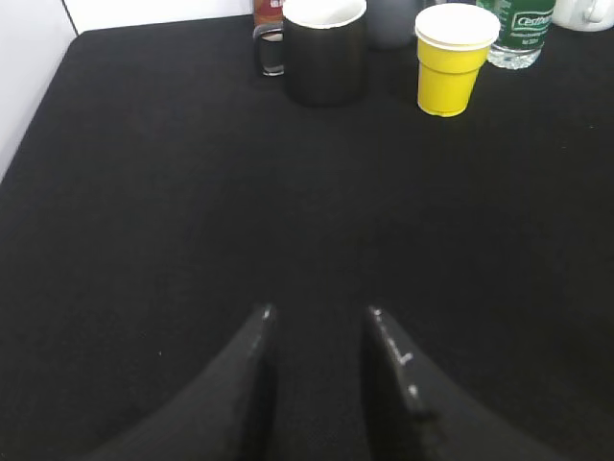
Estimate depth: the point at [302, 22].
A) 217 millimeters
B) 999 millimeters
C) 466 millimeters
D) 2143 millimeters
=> C
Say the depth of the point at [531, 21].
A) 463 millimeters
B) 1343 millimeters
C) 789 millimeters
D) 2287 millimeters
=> A
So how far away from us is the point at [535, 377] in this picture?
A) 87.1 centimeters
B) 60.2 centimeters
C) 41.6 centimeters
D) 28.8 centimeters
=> D
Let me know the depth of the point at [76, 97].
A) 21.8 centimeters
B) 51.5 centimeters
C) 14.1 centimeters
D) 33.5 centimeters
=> B
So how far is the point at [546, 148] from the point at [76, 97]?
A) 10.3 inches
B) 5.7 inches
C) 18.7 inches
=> C
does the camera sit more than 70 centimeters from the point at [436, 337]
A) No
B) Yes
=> A
